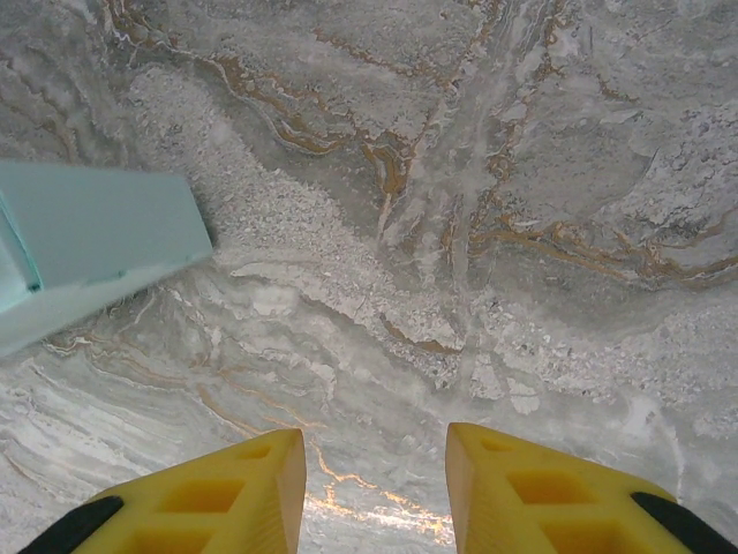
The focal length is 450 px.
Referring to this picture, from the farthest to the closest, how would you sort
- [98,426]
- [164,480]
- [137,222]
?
[98,426] > [137,222] > [164,480]

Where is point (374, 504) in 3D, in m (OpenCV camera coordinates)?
(0.002, 0.106, 0.210)

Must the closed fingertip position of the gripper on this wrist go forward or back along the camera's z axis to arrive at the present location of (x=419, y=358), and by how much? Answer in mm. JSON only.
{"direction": "forward", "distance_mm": 114}

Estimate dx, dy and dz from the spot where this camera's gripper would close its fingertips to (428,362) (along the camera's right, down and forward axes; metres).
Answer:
(0.025, 0.004, 0.113)

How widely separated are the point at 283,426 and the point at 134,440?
8.8 cm

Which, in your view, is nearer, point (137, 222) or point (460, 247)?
point (137, 222)

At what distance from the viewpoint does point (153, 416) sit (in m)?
0.24

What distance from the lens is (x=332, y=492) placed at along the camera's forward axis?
0.21m

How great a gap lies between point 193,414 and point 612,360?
0.20 meters

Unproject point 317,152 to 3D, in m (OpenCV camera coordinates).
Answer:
(-0.026, -0.061, 0.222)

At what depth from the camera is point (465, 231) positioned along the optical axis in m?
0.20

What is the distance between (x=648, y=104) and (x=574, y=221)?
57 mm

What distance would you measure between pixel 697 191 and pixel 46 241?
240 mm

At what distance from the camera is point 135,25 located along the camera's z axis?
0.820ft

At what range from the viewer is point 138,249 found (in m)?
0.18

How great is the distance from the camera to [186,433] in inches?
9.22

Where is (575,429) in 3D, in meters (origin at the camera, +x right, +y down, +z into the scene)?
(0.087, 0.065, 0.190)

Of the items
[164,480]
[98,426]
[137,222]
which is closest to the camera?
[164,480]

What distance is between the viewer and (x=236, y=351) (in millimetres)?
229

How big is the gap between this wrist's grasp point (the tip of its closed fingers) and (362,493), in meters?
0.14

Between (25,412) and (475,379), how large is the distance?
25.6 centimetres

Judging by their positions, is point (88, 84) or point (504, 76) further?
point (88, 84)

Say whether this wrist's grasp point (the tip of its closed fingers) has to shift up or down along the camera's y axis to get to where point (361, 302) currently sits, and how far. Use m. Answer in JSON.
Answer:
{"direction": "up", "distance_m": 0.023}

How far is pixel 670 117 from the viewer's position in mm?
186

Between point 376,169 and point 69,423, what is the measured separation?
222 millimetres

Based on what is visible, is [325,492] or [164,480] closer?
[164,480]

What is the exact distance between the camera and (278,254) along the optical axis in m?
0.23
